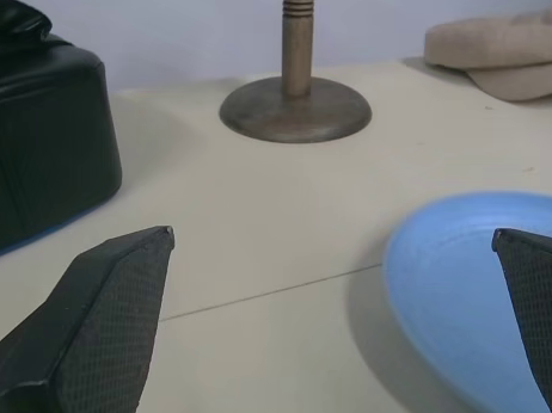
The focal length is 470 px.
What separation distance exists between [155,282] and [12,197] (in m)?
0.245

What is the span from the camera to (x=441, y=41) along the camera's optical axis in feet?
1.824

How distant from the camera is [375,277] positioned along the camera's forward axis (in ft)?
0.904

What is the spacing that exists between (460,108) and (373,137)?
0.126 metres

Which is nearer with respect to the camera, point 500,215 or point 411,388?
point 411,388

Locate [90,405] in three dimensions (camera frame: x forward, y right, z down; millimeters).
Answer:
(64, -25, 27)

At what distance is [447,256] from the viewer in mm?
280

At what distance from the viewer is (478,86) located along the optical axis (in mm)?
540

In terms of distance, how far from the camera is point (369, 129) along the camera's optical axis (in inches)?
17.76

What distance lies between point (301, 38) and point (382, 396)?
0.334 m

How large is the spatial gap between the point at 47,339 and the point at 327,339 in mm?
193

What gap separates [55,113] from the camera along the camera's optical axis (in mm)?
295

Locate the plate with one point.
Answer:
(459,301)

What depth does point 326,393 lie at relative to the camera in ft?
0.701

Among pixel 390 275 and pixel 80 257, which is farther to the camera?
pixel 390 275

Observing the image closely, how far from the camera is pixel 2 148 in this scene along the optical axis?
0.279m

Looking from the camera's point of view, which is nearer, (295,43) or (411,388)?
(411,388)

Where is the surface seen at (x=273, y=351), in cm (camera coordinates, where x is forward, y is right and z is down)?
(23.5, -0.1, 7.2)
